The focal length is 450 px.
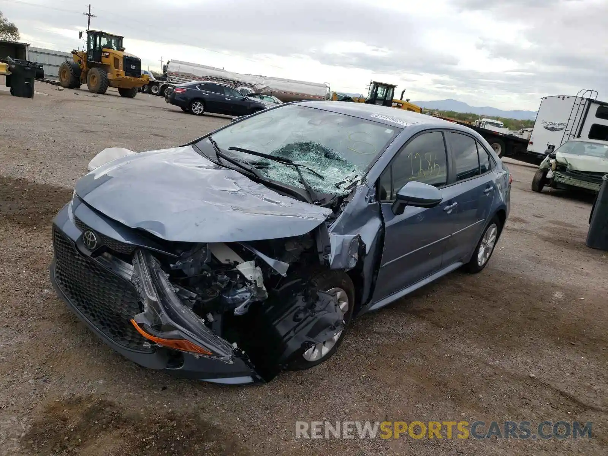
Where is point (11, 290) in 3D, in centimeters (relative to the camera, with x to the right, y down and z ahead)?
(-212, 45, 328)

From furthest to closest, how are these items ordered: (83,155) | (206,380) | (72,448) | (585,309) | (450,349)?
1. (83,155)
2. (585,309)
3. (450,349)
4. (206,380)
5. (72,448)

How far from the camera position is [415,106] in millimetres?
31062

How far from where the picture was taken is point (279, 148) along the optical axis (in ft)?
11.4

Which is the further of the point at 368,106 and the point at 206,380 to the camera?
the point at 368,106

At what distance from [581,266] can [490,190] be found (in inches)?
109

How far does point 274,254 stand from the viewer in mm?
2574

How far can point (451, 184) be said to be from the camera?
13.3ft

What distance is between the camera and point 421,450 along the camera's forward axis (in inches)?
99.9

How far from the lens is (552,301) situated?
16.3ft

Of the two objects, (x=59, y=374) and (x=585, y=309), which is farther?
(x=585, y=309)

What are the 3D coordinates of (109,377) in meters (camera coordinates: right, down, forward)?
(-1.12, 0.87, 2.61)

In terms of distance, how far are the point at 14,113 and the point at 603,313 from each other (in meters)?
12.5

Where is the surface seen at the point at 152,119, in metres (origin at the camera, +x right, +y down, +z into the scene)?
(-5.00, -3.56, 14.84)

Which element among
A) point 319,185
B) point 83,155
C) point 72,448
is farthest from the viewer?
point 83,155

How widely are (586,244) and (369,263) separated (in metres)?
6.14

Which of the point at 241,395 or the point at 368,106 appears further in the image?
the point at 368,106

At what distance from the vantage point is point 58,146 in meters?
8.00

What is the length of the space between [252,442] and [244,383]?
1.10 feet

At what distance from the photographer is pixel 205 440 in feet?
7.55

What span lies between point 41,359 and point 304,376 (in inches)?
62.8

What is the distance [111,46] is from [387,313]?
24385mm

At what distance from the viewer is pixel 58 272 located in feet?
9.43
